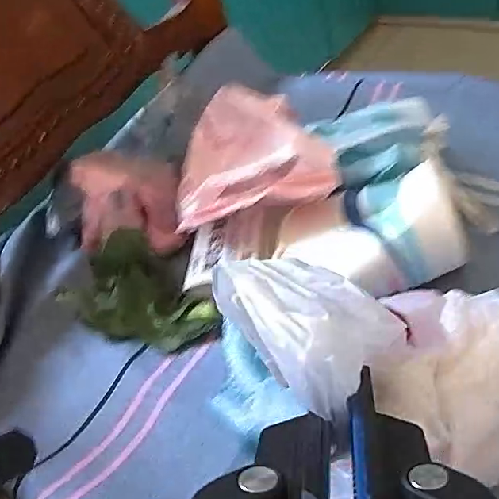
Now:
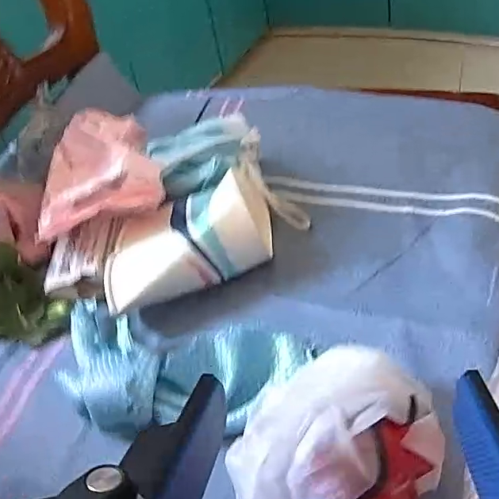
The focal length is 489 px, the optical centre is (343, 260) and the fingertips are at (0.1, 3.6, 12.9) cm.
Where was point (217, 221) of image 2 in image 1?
[417, 219]
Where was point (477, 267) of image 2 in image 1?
out of view
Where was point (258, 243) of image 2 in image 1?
[454, 247]
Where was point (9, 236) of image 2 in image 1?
[138, 222]
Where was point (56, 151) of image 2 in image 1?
[197, 129]
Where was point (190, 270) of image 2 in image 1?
[380, 274]
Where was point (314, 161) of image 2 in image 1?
[492, 158]
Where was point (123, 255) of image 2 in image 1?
[291, 252]
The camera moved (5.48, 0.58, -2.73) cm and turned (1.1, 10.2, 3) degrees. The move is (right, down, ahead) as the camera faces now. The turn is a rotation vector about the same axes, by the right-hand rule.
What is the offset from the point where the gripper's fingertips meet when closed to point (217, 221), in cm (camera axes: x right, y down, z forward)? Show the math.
Match in image 1: (417, 219)
Lens distortion: small
With the camera's turn undone = (417, 219) rotated by (-1.1, -10.2, -3) degrees = (327, 227)
Shift in x = 327 - 217 = 110 px
Pixels from centre = 327 - 343 = -16 px
Depth = (focal length * move right - pixels from centre * move ahead) / shift = (489 * 5.48 - (-16) * (-2.73)) / 110 = (2679.72 - 43.68) / 110 = 2636.04 / 110 = 24.0 cm
Right of the camera = (x - centre x) * depth / focal length = (217 - 343) * 24.0 / 489 = -6.2 cm
Down from the camera = (y - centre y) * depth / focal length = (221 - 260) * 24.0 / 489 = -1.9 cm
From the fingertips = (right, down, depth) - fingertips = (-6.2, -1.9, 24.0) - (0.1, 3.6, 12.9) = (-6.3, -5.5, 11.1) cm
Would closing now pinch that exact spot? no
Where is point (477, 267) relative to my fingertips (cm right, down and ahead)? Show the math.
Match in image 1: out of view, so can't triangulate
Depth: about 24.7 cm
Right of the camera: about 7.0 cm
Down from the camera: about 0.4 cm
From the fingertips = (right, down, depth) - fingertips = (7.0, 0.4, 24.7) - (0.1, 3.6, 12.9) = (6.9, -3.2, 11.8) cm
Would closing now pinch that exact spot? no
